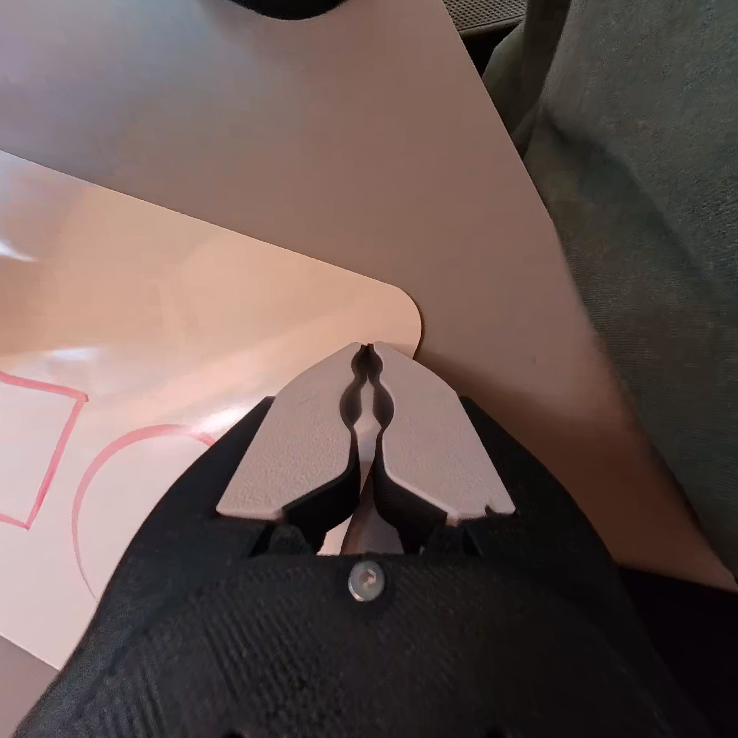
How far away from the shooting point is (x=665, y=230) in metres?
0.109

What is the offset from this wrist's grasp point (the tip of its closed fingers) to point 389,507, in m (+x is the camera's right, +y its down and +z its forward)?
(0.005, 0.042, -0.071)

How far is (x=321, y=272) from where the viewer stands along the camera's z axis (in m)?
0.155

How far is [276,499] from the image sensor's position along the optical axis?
0.066 metres

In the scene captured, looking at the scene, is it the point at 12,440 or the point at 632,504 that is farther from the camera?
the point at 12,440

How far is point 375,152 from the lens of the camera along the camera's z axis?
0.157m

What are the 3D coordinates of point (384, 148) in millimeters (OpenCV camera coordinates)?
(8, -112, 157)

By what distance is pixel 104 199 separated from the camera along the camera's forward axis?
17.0 cm

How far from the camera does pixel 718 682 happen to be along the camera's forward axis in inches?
4.26

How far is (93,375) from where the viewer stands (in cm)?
16.2

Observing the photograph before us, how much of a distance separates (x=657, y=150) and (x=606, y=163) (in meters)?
0.023

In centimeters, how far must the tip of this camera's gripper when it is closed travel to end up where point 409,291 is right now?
3.5

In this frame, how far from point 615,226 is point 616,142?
0.030 meters

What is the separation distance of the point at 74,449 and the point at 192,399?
0.069m

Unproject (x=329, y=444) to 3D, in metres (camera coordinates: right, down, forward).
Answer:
(-0.010, 0.019, 0.079)

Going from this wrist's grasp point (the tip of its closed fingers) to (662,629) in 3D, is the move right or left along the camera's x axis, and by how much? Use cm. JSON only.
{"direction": "right", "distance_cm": 10.7}

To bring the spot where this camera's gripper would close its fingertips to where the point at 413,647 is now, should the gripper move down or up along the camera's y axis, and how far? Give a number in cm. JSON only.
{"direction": "down", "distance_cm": 4.8}

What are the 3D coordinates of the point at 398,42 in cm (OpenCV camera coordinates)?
(1.5, -17.0, 16.1)

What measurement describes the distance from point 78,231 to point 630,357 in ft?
0.925

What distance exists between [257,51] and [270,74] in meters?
0.017

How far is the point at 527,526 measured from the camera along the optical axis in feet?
0.203

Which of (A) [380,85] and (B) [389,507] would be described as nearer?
(B) [389,507]

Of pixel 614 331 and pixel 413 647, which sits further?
pixel 614 331

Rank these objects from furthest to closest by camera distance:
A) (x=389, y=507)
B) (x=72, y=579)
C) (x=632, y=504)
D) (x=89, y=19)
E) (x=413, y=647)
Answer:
1. (x=89, y=19)
2. (x=72, y=579)
3. (x=632, y=504)
4. (x=389, y=507)
5. (x=413, y=647)

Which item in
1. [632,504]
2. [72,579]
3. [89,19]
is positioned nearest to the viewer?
[632,504]

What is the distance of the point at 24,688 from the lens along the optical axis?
15.2cm
